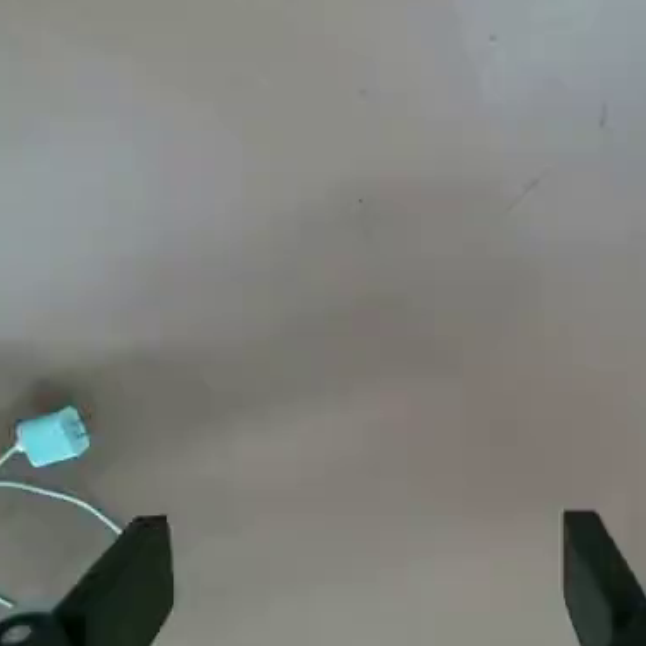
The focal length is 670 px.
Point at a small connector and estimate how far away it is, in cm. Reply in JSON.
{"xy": [54, 437], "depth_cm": 57.2}
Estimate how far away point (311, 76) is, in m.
0.500
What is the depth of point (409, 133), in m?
0.505
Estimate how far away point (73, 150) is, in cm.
53.1
